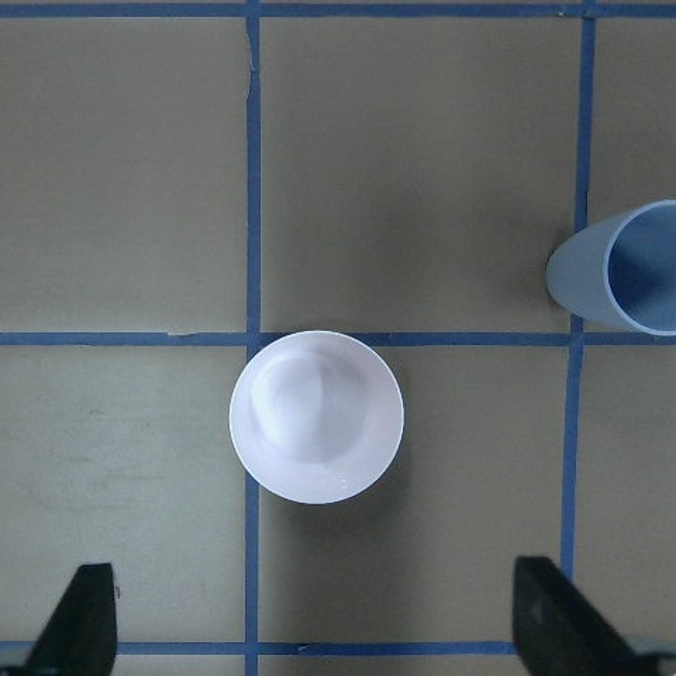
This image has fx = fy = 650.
Query: In this picture, how far from the camera is the cup at (631,271) in millimeters? Leave out the unit.
Result: 463
Query: Where does the cup at (631,271) sit, left or right, with respect to the gripper?
Result: right
Query: Up or down from the gripper's aim in the wrist cam: how far to the cup at (631,271) in millimeters? Leave out the unit. Count down as positive.
Result: -72
